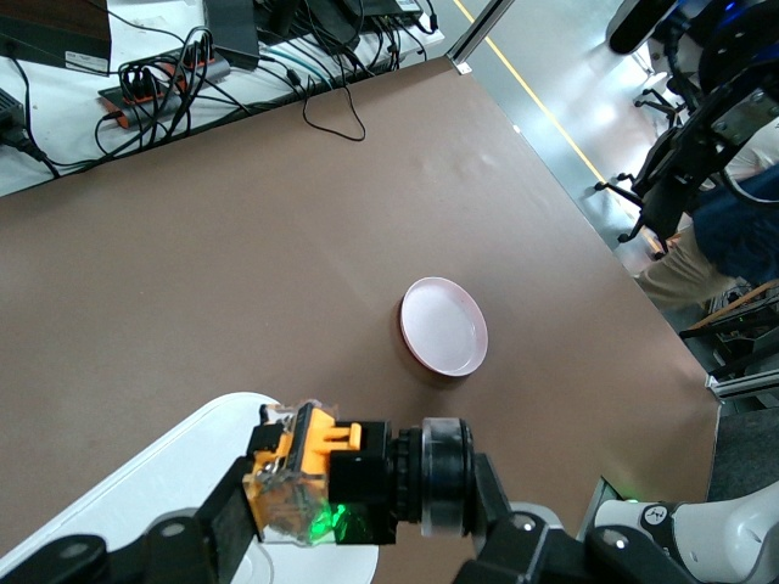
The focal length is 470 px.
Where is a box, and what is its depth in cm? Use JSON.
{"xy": [135, 486], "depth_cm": 39.2}
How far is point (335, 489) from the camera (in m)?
0.13
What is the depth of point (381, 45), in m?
1.11
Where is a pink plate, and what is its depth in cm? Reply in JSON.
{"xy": [444, 326], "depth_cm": 85.1}
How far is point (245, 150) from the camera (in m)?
0.79
